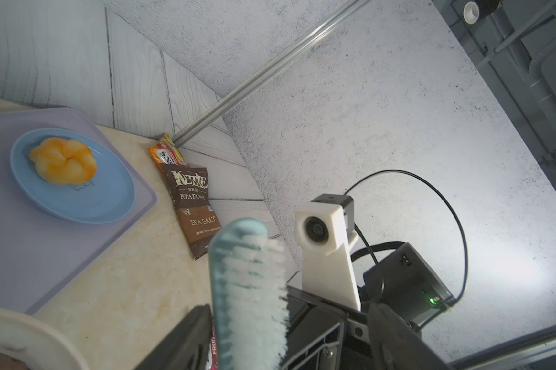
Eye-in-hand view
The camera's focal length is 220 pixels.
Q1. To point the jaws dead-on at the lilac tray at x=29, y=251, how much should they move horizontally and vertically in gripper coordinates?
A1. left 14.6 inches, then down 5.3 inches

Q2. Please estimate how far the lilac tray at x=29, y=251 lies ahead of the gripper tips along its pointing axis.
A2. 7.1 inches

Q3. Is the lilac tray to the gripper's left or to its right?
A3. left

